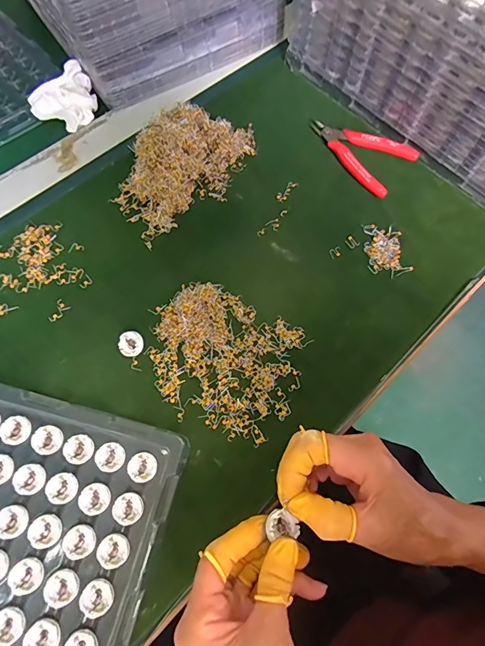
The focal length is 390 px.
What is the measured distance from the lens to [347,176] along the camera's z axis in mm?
441

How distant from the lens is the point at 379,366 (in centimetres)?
36.4

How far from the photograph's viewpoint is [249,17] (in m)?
0.477

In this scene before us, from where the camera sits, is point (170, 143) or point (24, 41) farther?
point (24, 41)

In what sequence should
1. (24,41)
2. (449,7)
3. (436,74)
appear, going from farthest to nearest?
(24,41) > (436,74) > (449,7)

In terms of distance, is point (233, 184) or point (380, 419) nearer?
point (233, 184)

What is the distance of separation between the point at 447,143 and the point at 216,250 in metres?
0.277

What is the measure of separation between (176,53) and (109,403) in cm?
40.8

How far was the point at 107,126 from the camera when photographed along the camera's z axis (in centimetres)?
46.4

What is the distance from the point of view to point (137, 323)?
376 mm

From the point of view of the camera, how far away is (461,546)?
256 mm

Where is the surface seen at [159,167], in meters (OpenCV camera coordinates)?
(-0.085, -0.161, 0.403)

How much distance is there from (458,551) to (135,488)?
241mm

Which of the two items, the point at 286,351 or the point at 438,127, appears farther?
the point at 438,127

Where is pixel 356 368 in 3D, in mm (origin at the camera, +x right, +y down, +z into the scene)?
(109, 43, 365)

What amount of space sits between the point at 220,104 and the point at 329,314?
306 mm

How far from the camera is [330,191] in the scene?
0.438 meters

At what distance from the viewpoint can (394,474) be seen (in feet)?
0.799

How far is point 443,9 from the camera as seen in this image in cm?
34.5

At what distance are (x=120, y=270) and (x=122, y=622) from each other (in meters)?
0.296

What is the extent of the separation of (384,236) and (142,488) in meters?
0.341

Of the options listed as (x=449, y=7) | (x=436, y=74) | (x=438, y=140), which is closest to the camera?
(x=449, y=7)

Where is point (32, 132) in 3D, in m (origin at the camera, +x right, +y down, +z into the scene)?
(-0.253, -0.229, 0.473)
